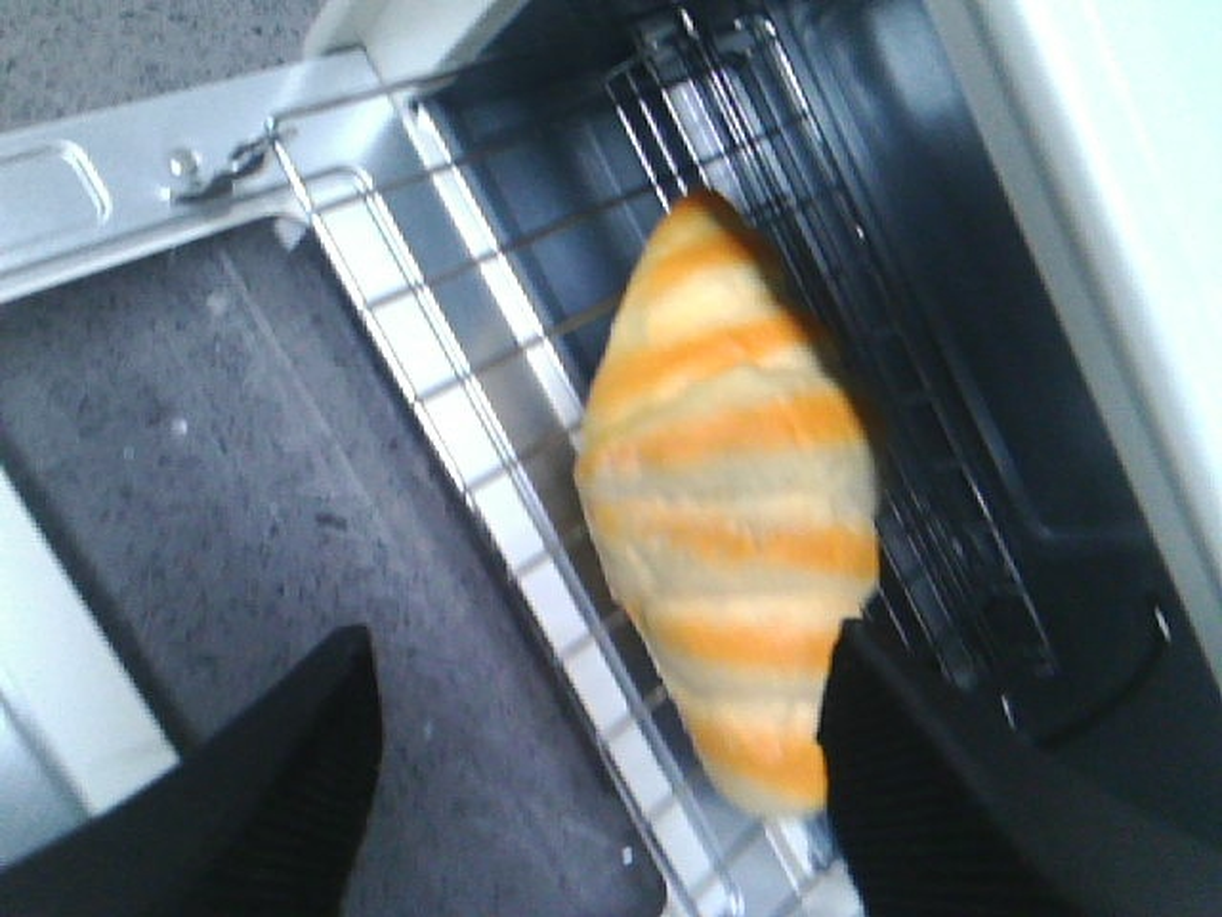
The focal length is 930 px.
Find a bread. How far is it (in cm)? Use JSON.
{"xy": [728, 486], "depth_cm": 19.8}
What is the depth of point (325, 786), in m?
0.09
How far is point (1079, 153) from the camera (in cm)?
13.2
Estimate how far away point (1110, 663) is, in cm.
32.3
